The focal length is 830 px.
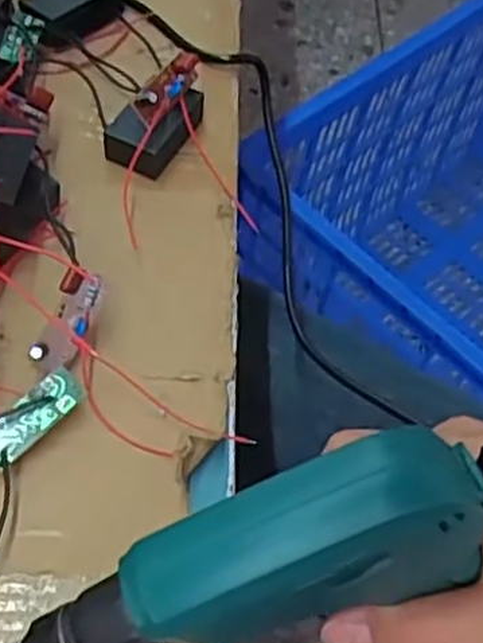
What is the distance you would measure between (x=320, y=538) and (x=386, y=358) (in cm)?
35.0

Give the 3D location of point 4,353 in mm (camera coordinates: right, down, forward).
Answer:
(-97, 13, 334)

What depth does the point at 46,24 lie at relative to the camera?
0.414m

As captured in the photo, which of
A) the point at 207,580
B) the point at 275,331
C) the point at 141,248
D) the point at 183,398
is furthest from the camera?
the point at 275,331

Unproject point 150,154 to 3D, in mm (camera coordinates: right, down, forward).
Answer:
(-42, -77, 378)

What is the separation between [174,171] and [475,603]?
23.7 centimetres

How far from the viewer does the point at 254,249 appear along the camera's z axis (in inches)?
38.62

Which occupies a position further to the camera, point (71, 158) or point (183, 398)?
point (71, 158)

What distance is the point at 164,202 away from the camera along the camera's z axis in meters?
0.385

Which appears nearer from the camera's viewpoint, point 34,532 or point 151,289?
point 34,532

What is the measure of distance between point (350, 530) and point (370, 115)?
0.937 metres

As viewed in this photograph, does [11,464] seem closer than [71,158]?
Yes

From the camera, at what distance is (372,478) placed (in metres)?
0.198

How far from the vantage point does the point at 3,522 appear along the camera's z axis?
0.294m

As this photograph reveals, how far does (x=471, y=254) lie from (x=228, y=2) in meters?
0.969

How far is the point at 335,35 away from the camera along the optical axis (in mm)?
1591

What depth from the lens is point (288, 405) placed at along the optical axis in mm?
493

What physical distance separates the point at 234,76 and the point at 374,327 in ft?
1.724

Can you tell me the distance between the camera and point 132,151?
1.260 ft

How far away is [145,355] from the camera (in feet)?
1.113

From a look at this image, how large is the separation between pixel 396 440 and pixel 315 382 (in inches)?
11.35

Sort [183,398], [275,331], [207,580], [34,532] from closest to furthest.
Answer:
1. [207,580]
2. [34,532]
3. [183,398]
4. [275,331]

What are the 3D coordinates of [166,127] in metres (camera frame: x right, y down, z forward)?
(-0.035, -0.091, 0.386)
